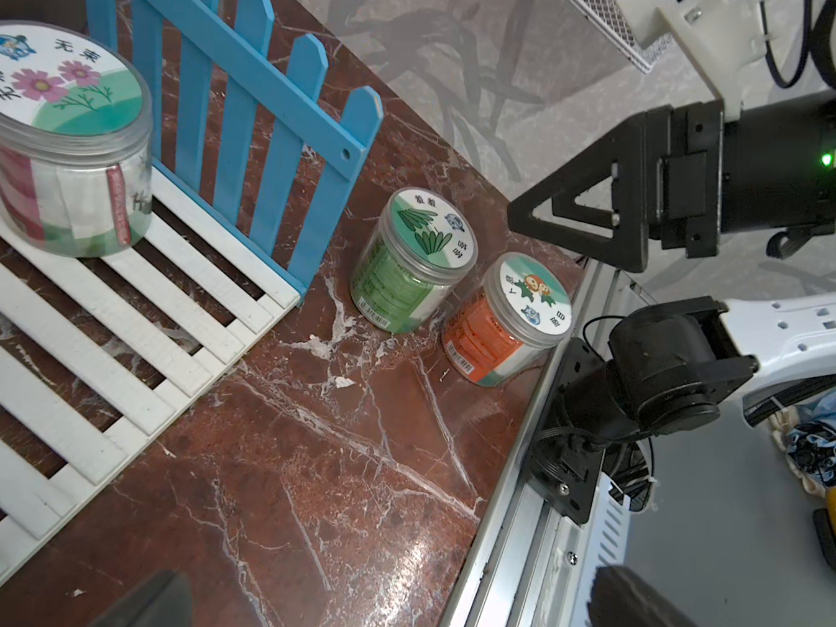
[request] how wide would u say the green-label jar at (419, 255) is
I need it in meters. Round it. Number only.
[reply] 0.07
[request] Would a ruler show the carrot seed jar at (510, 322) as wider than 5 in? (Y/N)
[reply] N
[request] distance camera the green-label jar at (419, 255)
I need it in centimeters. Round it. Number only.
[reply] 31
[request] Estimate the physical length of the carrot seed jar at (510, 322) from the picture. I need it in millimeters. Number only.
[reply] 115
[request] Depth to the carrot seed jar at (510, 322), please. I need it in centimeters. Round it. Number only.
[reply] 33
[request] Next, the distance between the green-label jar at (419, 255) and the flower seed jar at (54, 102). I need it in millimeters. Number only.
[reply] 222
